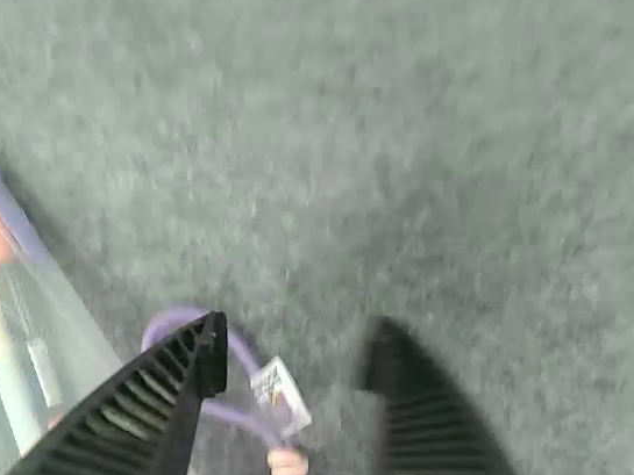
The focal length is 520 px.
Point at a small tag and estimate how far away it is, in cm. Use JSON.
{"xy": [276, 390], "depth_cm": 23.6}
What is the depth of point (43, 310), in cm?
24.3
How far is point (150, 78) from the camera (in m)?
0.27
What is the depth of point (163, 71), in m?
0.27
